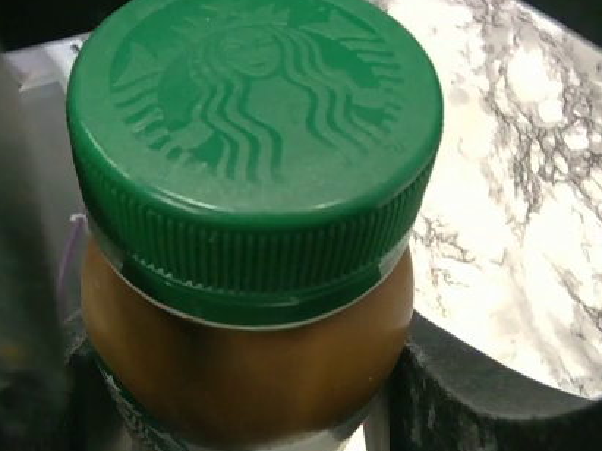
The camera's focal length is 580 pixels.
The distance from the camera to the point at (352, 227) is 1.9 inches.
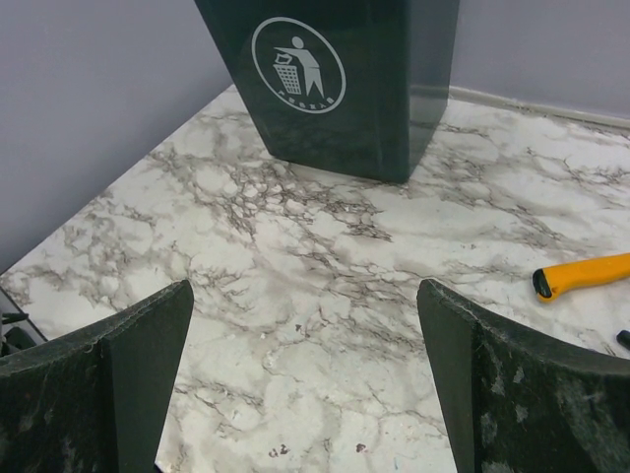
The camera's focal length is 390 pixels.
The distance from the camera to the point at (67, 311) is 22.6 inches.
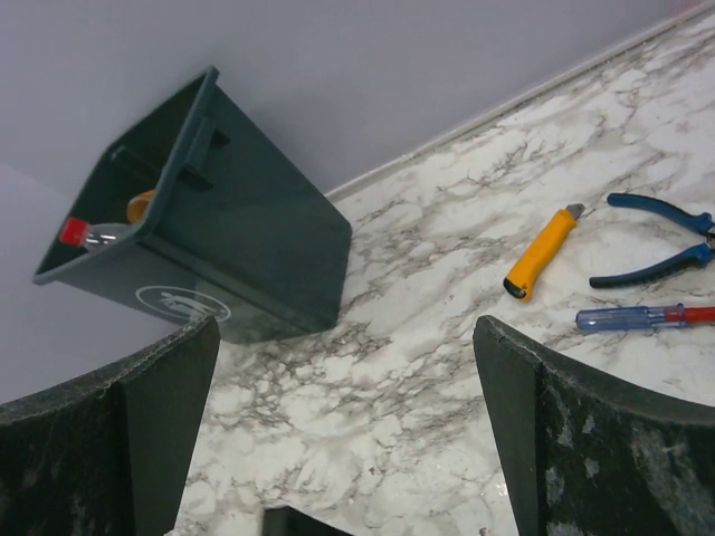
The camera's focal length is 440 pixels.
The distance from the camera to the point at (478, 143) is 27.6 inches.
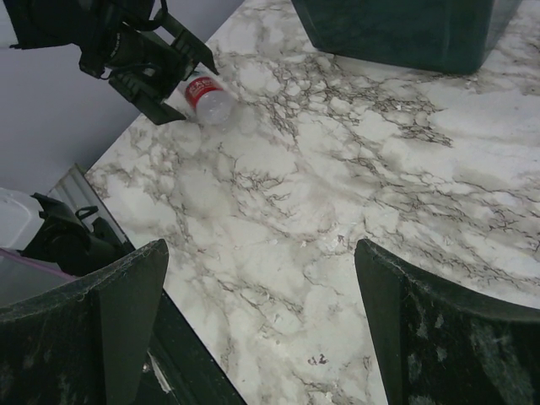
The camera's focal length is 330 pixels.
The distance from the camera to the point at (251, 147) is 20.3 inches.
